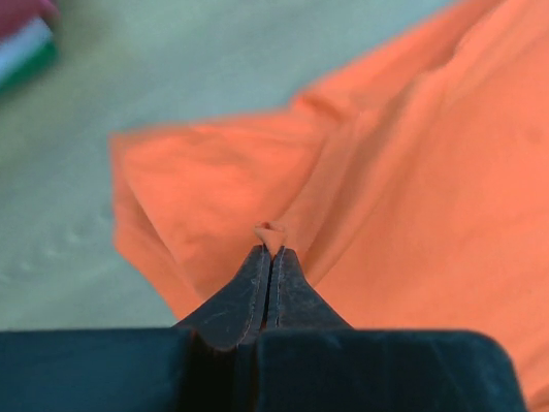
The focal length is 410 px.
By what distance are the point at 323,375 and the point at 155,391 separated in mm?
13

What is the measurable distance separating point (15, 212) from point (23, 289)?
61mm

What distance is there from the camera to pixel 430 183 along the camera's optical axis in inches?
11.08

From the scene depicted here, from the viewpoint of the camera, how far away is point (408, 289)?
0.29 metres

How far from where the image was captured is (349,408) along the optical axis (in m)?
0.03

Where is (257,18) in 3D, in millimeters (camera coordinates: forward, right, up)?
(292, -12, 135)

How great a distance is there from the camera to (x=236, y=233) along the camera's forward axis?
0.30 metres

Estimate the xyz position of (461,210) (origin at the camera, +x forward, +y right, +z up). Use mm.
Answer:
(281, 133, -3)

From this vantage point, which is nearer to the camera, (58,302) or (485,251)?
(485,251)

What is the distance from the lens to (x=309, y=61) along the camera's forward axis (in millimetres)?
289

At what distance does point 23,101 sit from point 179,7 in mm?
138

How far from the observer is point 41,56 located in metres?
0.29

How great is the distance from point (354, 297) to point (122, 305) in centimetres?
17.7

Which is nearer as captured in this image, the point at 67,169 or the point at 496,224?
the point at 496,224

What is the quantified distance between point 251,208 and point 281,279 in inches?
7.53

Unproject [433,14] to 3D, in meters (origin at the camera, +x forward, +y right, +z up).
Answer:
(0.279, 0.112, 0.134)

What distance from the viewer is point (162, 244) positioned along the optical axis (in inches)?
11.98

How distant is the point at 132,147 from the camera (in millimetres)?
303

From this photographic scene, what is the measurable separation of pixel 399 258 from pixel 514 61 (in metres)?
0.16

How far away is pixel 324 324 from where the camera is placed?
7.8 centimetres

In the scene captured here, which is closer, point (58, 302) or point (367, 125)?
point (367, 125)
